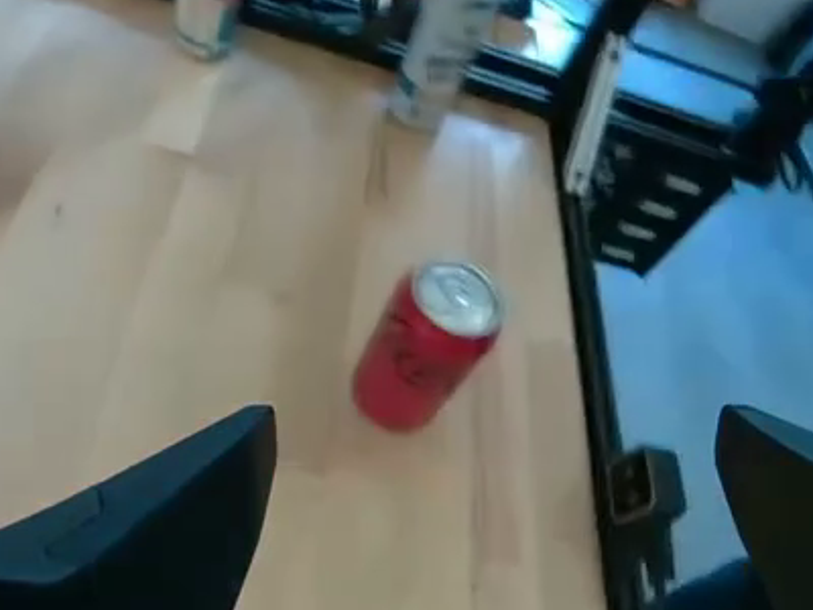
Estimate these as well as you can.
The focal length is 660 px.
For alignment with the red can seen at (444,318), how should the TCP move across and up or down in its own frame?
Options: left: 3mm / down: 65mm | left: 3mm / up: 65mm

left: 3mm / down: 65mm

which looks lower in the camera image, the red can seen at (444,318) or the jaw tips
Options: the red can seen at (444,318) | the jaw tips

the jaw tips

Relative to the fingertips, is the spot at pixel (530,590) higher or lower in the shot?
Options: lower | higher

lower

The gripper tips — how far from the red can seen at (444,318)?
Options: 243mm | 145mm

243mm

